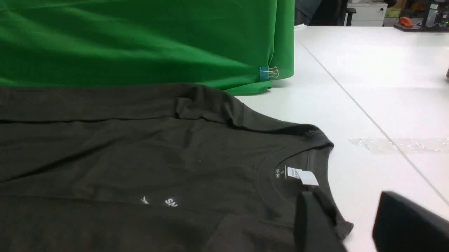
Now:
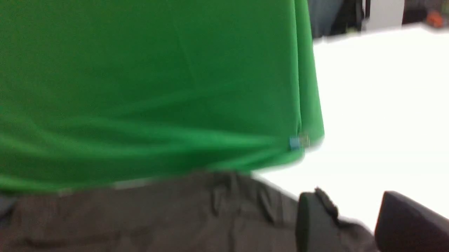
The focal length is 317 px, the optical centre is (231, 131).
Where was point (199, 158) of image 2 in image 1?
[169, 72]
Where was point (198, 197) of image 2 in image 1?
[161, 103]
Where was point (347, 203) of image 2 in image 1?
[306, 121]
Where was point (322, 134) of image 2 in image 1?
[292, 74]
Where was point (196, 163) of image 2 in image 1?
[164, 78]
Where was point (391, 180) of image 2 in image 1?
[351, 112]
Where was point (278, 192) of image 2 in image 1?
[242, 104]
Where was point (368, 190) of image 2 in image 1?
[328, 116]
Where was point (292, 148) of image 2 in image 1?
[261, 78]
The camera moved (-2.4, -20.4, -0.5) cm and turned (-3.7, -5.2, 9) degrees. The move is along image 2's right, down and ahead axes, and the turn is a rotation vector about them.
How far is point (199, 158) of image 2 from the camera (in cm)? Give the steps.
Same point in image 1: (169, 72)
Lens distortion: small
Without the rotation = (169, 72) rotated by (3.7, 5.2, -9) degrees = (188, 60)
Parallax in y = 60 − 158 = -98 px
Pixels from centre = 60 − 131 = -71 px
Depth = (focal length × move down − pixels from centre × move ahead) / parallax = (317 × (-20.4) − (-71) × (-0.5)) / (-98) = (-6466.8 − 35.5) / (-98) = -6502.3 / (-98) = 66.4 cm
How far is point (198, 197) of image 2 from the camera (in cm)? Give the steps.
Same point in image 1: (161, 103)
Lens distortion: small
Without the rotation = (161, 103) rotated by (3.7, 5.2, -9) degrees = (185, 92)
Parallax in y = 92 − 197 = -105 px
Pixels from centre = 92 − 131 = -39 px
Depth = (focal length × move down − pixels from centre × move ahead) / parallax = (317 × (-20.4) − (-39) × (-0.5)) / (-105) = (-6466.8 − 19.5) / (-105) = -6486.3 / (-105) = 61.8 cm
